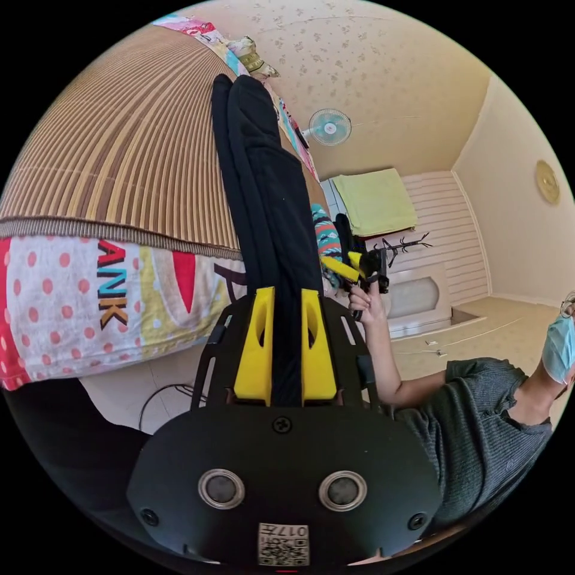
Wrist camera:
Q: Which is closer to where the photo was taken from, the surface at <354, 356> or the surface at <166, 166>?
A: surface at <354, 356>
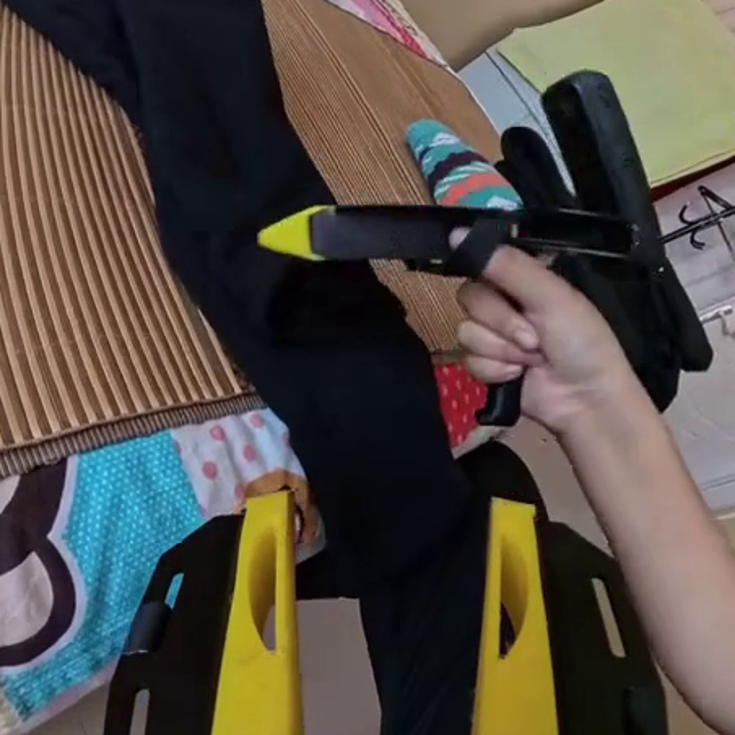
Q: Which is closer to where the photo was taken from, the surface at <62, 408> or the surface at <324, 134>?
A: surface at <62, 408>
